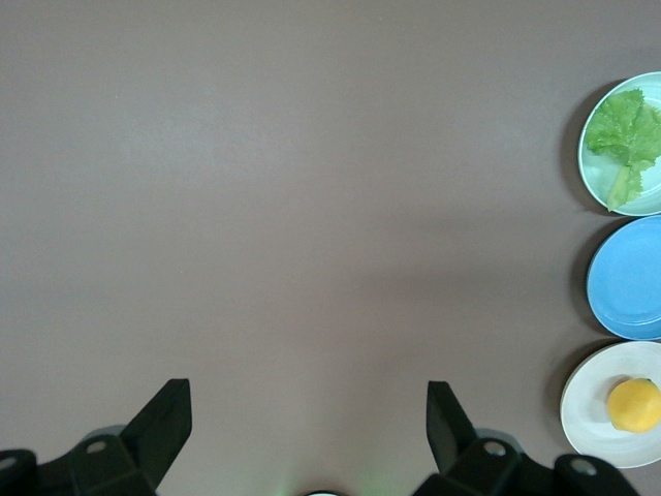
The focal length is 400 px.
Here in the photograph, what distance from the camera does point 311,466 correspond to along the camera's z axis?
2.288 feet

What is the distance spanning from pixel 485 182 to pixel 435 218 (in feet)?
0.301

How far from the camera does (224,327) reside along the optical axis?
648 mm

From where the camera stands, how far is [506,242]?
2.024 feet

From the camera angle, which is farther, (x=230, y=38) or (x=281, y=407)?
(x=281, y=407)

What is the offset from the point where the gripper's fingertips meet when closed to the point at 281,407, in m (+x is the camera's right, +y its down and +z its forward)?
(-0.078, 0.200, 0.511)

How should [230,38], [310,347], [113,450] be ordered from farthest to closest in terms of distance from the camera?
[310,347]
[230,38]
[113,450]

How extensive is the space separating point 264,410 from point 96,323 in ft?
1.020

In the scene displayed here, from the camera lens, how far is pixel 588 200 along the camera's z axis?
60.4 centimetres

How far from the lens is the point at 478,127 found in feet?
1.915

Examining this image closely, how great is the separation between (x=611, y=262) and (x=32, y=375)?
3.134 feet

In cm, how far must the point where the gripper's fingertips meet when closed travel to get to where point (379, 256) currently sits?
46.8

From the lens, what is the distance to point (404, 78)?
571mm

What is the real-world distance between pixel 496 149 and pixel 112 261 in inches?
24.18

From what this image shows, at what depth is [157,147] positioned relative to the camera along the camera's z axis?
1.941ft

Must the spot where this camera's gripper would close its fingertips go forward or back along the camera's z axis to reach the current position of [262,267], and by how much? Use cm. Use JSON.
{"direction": "forward", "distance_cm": 46.3}

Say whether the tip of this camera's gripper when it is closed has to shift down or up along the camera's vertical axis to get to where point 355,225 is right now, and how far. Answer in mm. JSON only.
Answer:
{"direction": "up", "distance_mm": 103}

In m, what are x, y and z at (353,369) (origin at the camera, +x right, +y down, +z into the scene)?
(0.033, 0.193, 0.661)

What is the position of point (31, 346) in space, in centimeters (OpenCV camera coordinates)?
(-50.0, 15.6, 65.6)

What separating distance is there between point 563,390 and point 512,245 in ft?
0.886

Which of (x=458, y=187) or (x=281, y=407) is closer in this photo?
(x=458, y=187)

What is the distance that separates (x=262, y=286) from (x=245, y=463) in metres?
0.325

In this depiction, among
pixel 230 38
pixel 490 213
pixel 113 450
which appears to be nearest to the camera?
pixel 113 450

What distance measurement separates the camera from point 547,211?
607 mm

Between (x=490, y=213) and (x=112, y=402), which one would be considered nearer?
(x=490, y=213)

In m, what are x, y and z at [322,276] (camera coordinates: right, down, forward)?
(-0.017, 0.037, 0.629)

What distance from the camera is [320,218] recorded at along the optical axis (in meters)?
0.610
